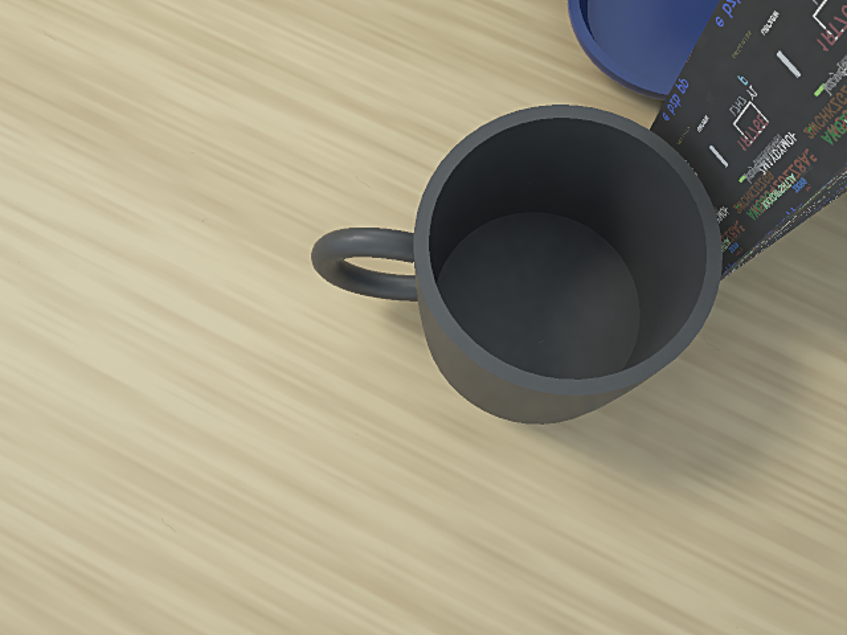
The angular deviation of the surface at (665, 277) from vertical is 2°.
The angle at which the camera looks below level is 75°.
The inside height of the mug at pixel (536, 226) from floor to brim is 74 mm.
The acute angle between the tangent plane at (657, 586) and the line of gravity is 90°.
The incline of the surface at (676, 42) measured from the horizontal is 0°.
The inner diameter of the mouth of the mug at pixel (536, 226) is 85 mm.
